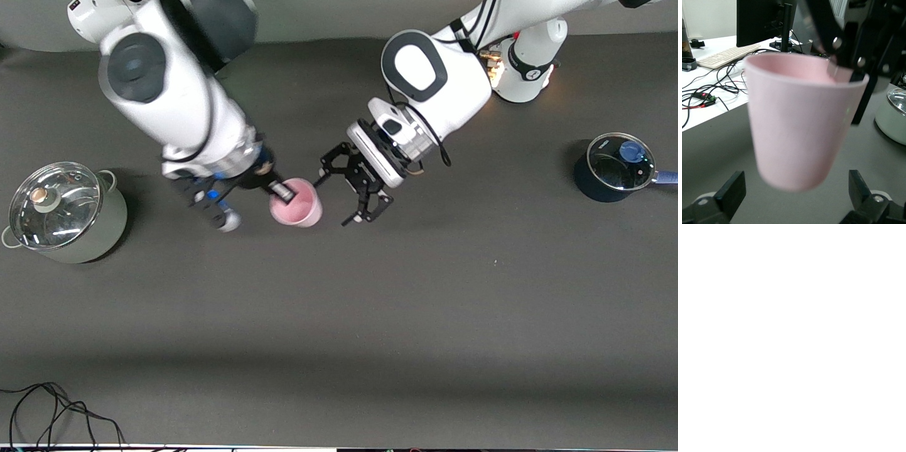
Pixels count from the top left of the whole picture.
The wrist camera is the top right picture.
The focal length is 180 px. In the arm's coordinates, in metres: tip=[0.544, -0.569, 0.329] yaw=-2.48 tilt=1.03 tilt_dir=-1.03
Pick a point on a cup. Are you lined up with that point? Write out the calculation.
Cup: pixel (803, 121)
Going straight down, the gripper lands at: (797, 182)
Offset right in the picture ~ -0.006 m (as if seen from straight overhead; perspective puts the point's pixel right of the landing spot)
Offset up in the picture ~ 0.000 m
Picture right, in the arm's axes = (cos(yaw), sin(yaw)) = (cos(-2.48), sin(-2.48)) = (-0.789, -0.614)
Picture up, in the arm's axes = (-sin(yaw), cos(yaw)) = (0.614, -0.789)
Move = offset right * picture right + offset up * picture up = -0.006 * (-0.789, -0.614) + 0.000 * (0.614, -0.789) = (0.005, 0.004) m
Goal = tip + move = (0.544, -0.569) + (0.005, 0.004) = (0.549, -0.565) m
Distance to move = sqrt(0.005**2 + 0.004**2) = 0.006 m
Lined up (within 0.02 m)? 0.006 < 0.02, so yes
